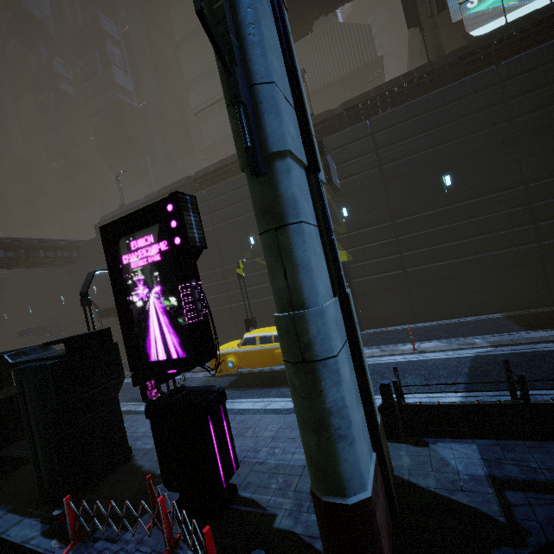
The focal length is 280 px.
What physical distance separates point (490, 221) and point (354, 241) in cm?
667

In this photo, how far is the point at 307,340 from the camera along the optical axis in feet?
11.5

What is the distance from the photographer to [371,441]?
4.24 metres

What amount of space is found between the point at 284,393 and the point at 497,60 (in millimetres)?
18843

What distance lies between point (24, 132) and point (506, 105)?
75432 mm

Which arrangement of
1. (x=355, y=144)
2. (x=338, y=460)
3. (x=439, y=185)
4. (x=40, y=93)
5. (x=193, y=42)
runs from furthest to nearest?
(x=40, y=93) > (x=193, y=42) > (x=355, y=144) > (x=439, y=185) > (x=338, y=460)

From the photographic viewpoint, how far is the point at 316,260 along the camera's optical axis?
3.77 m

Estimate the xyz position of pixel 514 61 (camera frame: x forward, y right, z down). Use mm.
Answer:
(13031, 11178, -10160)

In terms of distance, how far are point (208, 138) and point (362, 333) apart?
35.3 meters

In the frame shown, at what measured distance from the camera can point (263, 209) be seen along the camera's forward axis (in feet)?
12.0

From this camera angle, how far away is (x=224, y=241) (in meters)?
20.6

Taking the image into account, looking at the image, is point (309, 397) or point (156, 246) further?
point (156, 246)

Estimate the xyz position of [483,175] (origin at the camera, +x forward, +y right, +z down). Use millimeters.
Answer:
(14023, 10452, -5149)

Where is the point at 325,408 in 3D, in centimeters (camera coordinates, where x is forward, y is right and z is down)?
(348, 60, 165)

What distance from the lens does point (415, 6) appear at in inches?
688

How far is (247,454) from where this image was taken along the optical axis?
6.96 meters

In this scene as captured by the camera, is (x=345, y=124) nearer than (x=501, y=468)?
No

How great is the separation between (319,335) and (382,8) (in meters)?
87.6

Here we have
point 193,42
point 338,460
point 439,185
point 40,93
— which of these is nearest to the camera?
point 338,460

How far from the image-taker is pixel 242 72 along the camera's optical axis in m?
3.48

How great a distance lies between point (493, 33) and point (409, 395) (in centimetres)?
1835

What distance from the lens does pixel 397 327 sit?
619 inches

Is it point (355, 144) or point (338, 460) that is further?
point (355, 144)
